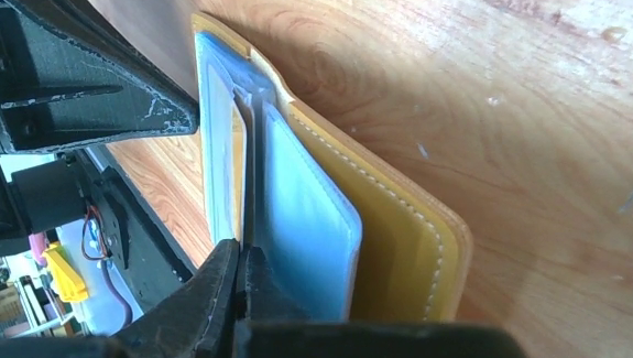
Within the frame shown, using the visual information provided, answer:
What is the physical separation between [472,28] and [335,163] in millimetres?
40

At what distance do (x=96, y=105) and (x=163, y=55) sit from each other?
49mm

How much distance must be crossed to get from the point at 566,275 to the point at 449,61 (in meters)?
0.053

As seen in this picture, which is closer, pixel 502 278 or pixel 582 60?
pixel 582 60

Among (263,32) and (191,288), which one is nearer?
(191,288)

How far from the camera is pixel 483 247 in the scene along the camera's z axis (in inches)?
4.70

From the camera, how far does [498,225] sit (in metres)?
0.114

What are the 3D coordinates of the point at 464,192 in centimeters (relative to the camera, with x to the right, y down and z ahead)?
(3.5, 0.3, 11.9)

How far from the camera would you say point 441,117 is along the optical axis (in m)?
0.118

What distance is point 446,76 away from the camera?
113 mm

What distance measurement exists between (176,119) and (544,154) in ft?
0.486

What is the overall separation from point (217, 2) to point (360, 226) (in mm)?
120

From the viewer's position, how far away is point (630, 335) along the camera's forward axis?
9.9 centimetres

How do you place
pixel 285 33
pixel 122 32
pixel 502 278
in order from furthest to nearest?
pixel 122 32, pixel 285 33, pixel 502 278

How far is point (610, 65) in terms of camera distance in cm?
8.9

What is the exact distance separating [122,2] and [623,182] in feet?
0.809

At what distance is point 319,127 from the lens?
0.112 meters

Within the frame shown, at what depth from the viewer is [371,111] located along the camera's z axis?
0.134m

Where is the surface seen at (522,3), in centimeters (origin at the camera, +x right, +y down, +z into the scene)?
(3.9, -3.3, 9.6)

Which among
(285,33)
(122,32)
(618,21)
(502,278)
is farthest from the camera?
(122,32)

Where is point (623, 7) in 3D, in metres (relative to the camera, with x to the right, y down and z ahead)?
(0.050, -0.028, 0.085)

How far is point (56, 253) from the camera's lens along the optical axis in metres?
0.762

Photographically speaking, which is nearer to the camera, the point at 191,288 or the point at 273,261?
the point at 191,288
